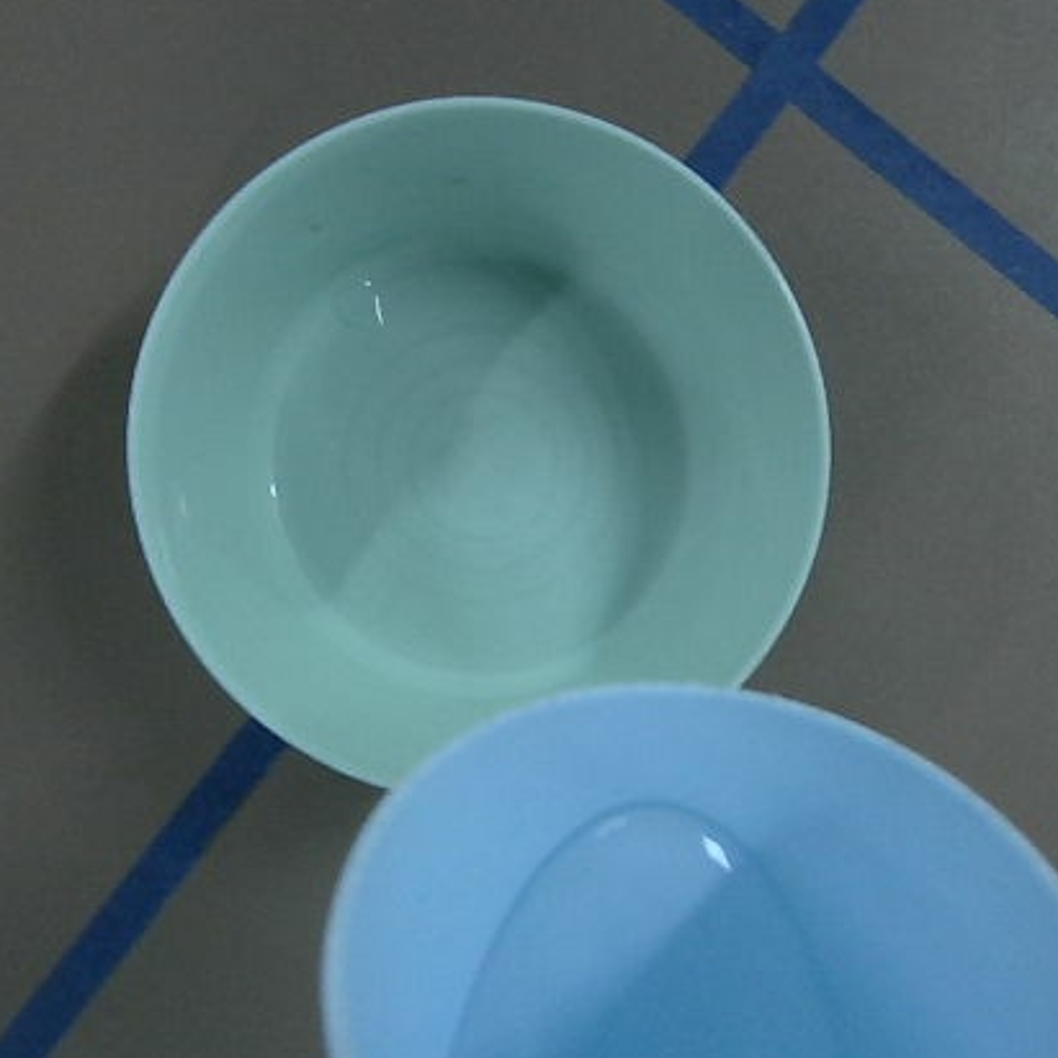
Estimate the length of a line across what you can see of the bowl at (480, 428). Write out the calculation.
Actual size ≈ 12.1 cm
Opposite edges: (137, 519), (804, 325)
Size in pixels = √((804 - 137)² + (519 - 325)²) = 695 px
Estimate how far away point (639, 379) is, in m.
0.245
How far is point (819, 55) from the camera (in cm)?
25.4
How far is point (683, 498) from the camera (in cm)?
24.2
